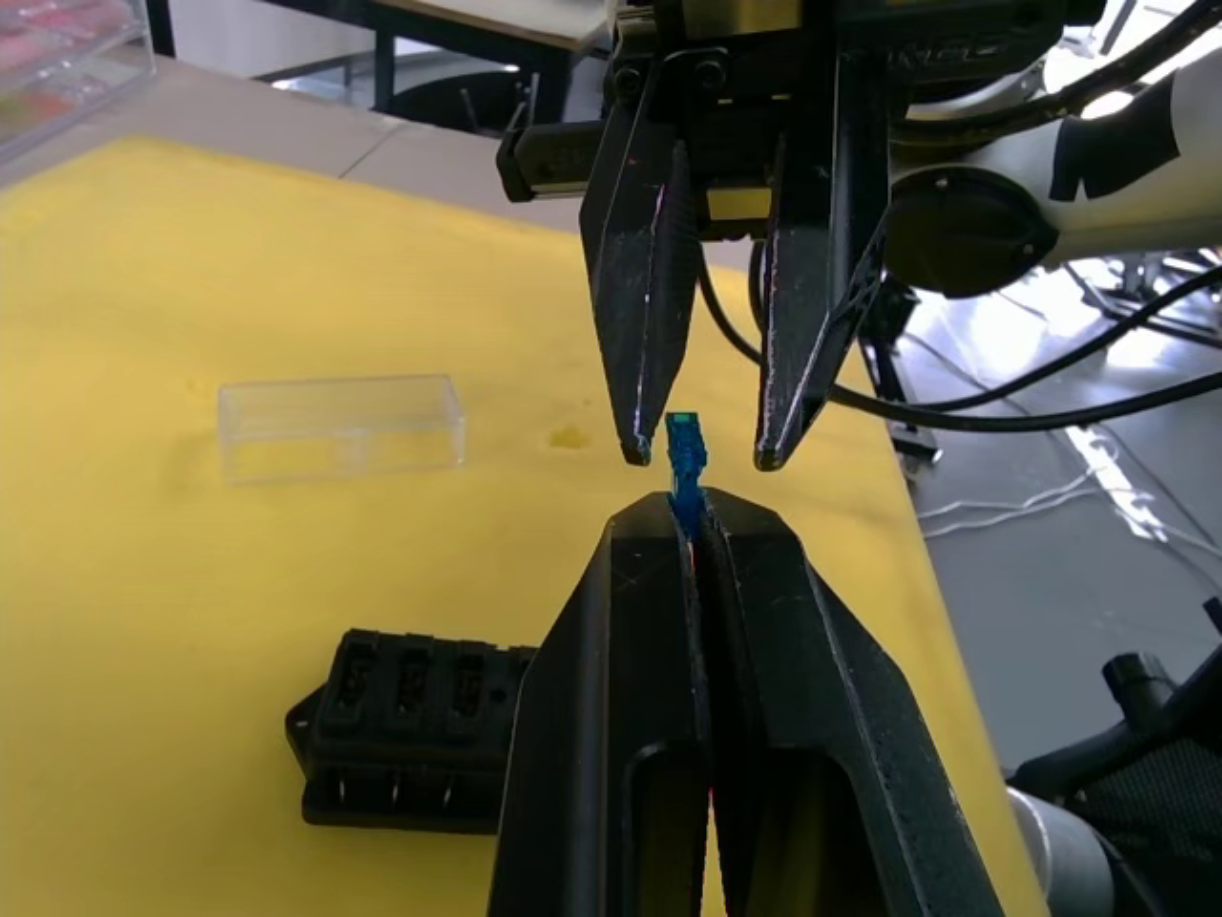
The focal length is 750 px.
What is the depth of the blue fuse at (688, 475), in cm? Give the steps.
Real size ≈ 1.5 cm
Opposite edges: (685, 412), (692, 538)
Apparent size = sqrt((692 - 685)^2 + (538 - 412)^2) = 126 px
Distance from the camera = focal length * real size / apparent size = 750 * 1.5 / 126 = 8.9 cm
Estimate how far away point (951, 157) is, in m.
0.26
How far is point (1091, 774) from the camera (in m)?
0.55
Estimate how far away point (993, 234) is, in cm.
27.1
